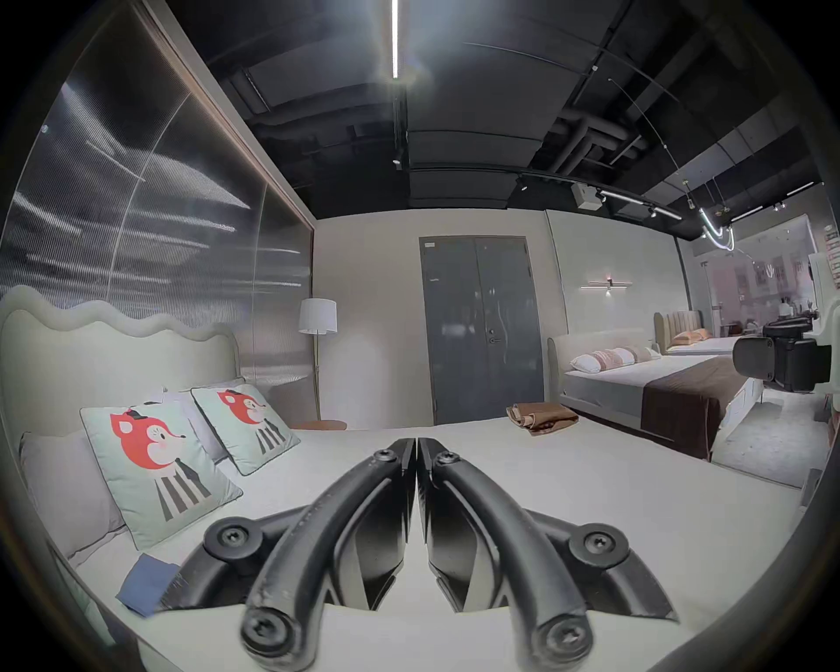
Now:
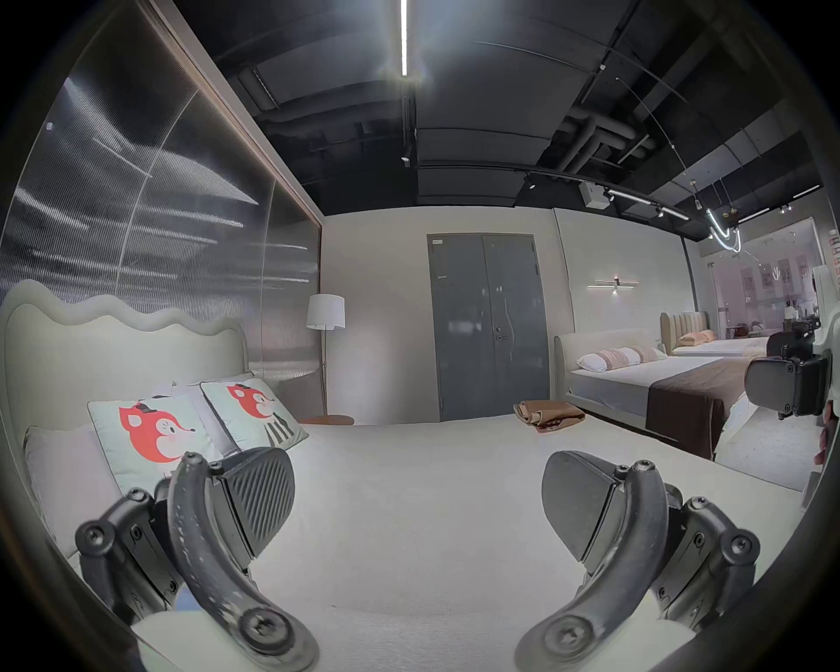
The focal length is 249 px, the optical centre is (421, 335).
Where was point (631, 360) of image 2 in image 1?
[625, 360]
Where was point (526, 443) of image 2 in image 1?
[518, 446]
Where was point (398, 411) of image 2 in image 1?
[392, 415]
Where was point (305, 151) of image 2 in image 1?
[297, 154]
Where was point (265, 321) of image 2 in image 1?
[257, 326]
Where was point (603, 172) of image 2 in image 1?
[595, 173]
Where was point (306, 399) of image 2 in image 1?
[299, 404]
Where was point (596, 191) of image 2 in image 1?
[588, 192]
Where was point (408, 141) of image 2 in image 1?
[399, 143]
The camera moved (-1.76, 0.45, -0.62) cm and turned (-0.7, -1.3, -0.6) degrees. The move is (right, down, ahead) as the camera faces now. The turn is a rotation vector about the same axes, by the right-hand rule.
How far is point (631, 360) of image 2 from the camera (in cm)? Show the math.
In image 1: (625, 360)
Lens distortion: too large to triangulate
Depth ≈ 230.3 cm
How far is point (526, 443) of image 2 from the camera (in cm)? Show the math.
In image 1: (518, 446)
Lens distortion: too large to triangulate
Depth ≈ 86.7 cm
